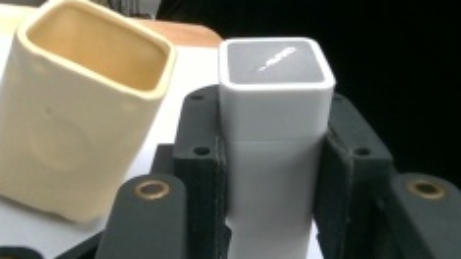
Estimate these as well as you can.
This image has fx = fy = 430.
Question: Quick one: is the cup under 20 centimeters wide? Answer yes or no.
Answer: yes

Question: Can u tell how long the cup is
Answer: approx. 13.0 centimeters

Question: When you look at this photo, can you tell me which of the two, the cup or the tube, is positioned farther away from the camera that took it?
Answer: the cup

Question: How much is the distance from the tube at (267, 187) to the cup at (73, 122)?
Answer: approx. 15.6 centimeters

